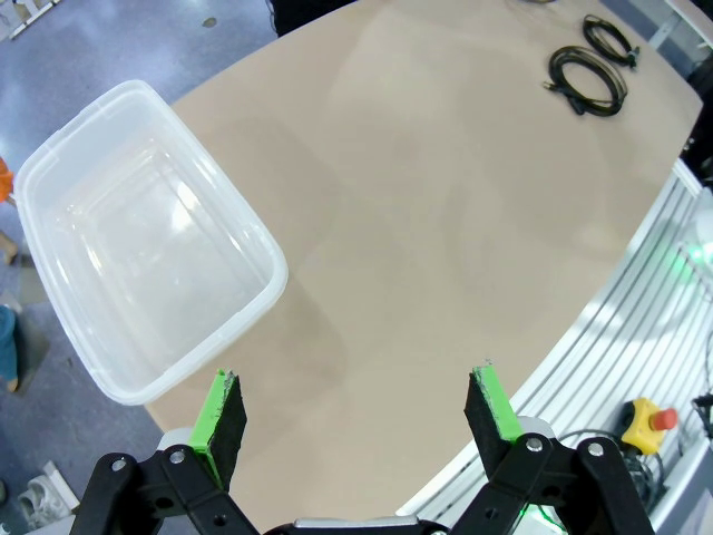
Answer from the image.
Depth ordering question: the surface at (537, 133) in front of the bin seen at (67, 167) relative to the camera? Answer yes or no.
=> no
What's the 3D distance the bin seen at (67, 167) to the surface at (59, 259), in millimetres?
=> Roughly 129mm in a straight line.
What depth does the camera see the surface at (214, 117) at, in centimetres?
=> Approximately 51.1cm.
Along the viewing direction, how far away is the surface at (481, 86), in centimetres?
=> 55.5cm from the camera.
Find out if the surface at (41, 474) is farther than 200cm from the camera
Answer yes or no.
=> no
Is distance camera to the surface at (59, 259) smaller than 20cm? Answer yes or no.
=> no
